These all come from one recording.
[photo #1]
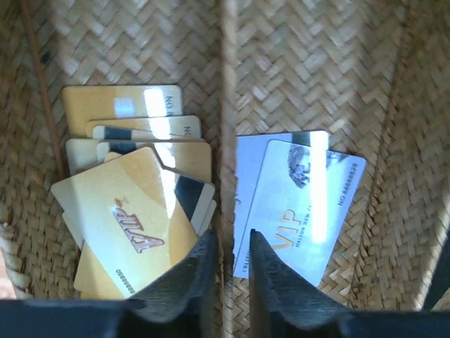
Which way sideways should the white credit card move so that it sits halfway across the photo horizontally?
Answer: Left.
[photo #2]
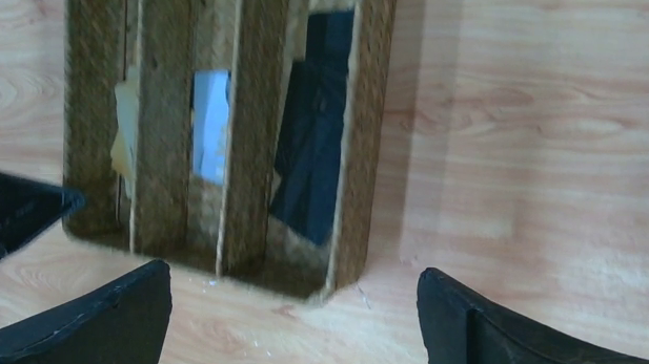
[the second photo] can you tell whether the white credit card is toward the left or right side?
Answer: Left.
